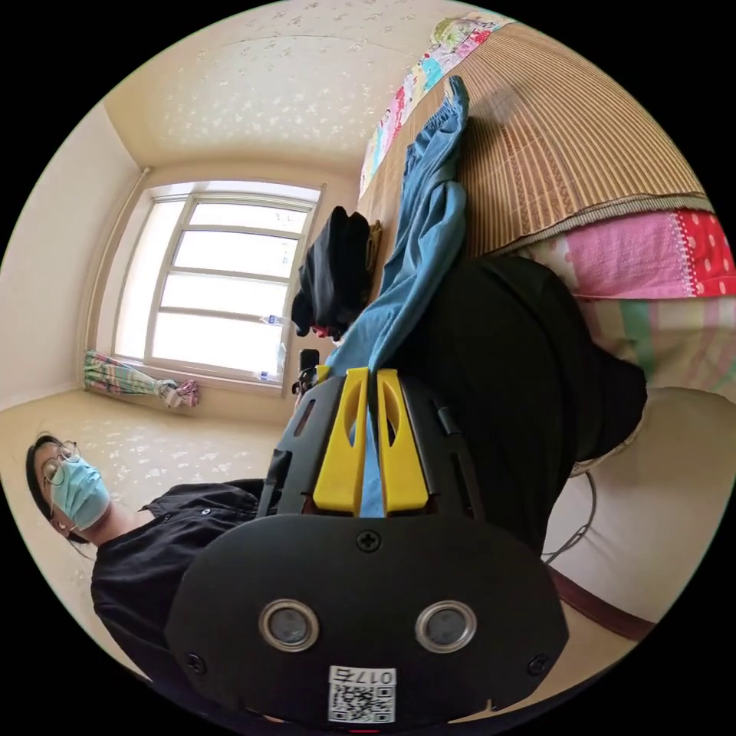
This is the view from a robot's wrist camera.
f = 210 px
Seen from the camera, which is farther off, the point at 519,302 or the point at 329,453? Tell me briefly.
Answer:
The point at 519,302 sits farther back.
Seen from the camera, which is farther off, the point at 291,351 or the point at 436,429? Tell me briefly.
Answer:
The point at 291,351 sits farther back.
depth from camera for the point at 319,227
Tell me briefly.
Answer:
That's 1.68 m.
